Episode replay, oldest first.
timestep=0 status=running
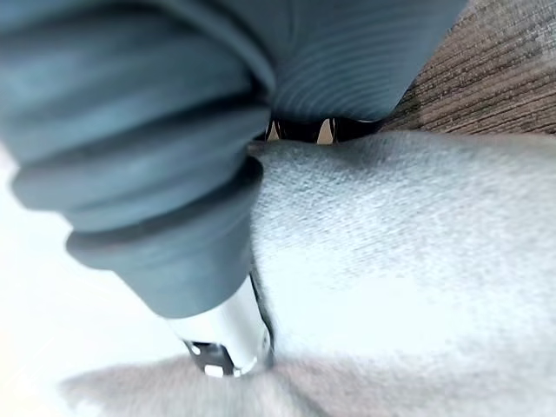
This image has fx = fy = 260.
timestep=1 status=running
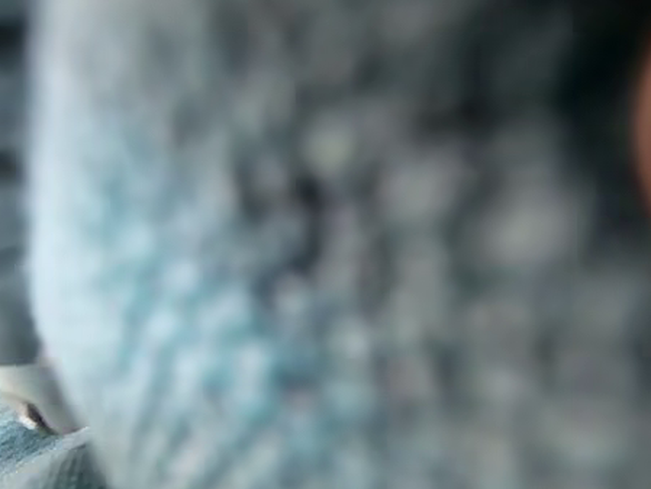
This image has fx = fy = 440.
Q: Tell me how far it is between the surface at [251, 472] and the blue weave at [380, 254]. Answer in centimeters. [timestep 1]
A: 5.6
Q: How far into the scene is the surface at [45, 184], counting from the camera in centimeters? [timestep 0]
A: 4.9
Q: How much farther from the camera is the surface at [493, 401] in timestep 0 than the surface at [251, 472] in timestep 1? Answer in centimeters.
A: 2.1
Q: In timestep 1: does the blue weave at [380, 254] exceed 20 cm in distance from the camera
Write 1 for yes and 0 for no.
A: 0
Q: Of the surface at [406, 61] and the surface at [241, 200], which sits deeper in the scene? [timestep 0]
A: surface at [406, 61]
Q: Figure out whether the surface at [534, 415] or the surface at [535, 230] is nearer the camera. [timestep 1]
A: surface at [534, 415]
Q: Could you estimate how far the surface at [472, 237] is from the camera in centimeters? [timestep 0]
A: 8.2
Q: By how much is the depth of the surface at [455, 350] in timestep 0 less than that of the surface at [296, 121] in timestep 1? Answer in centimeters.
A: 2.6
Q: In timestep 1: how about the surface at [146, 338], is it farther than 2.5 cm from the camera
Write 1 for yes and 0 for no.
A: 1
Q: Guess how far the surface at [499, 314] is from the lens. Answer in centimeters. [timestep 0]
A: 7.8
